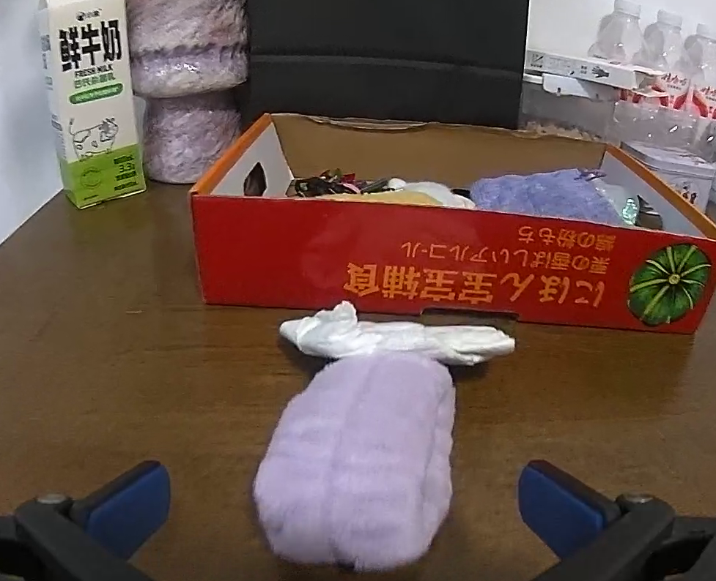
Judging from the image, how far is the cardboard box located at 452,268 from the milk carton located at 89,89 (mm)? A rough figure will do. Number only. 359
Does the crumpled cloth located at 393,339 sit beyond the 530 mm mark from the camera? Nope.
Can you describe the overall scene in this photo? A fuzzy lilac object and a crumpled white item lie on a brown wooden table between two gripper fingers. Behind them is a red box holding assorted items, with a green and white carton and fluffy purple rolls to the left. Clear plastic bottles and containers stand on the right, and a black panel is in the background.
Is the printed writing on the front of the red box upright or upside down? Upside down
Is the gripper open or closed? The gripper is open.
